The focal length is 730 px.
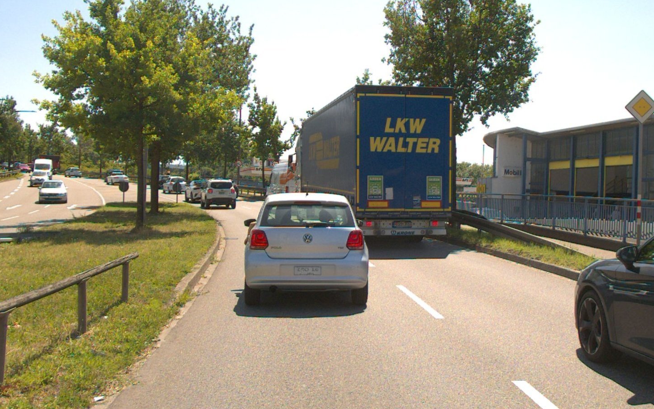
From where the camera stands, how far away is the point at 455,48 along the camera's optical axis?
72.4 ft

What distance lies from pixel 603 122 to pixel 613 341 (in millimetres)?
36194

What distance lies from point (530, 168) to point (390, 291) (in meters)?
40.7

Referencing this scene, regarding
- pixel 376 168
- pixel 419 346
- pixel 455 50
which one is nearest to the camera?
pixel 419 346

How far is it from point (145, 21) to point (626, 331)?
64.5 ft

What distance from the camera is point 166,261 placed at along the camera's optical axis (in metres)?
13.6

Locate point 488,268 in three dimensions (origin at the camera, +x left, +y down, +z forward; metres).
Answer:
(-3.19, 1.21, 14.32)

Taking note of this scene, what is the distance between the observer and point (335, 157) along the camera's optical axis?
2224 centimetres

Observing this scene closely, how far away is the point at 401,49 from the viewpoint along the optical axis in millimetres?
24465

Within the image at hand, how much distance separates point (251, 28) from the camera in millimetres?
33023

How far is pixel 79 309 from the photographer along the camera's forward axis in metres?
8.72

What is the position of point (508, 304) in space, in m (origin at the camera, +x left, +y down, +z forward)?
(-2.52, 1.32, 10.01)

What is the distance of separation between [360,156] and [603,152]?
27.4 meters

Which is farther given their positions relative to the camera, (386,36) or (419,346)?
(386,36)

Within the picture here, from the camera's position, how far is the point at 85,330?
7014 millimetres

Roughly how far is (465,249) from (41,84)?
1296 centimetres

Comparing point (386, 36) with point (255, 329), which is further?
point (386, 36)

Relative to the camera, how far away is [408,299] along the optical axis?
10395 mm

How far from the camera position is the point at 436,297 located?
10649 mm

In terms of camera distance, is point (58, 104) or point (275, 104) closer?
point (58, 104)

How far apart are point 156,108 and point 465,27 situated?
31.6 feet

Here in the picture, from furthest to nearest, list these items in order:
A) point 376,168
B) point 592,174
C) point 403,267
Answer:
point 592,174
point 376,168
point 403,267

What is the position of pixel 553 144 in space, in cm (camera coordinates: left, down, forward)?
(-1539, -390, 4892)
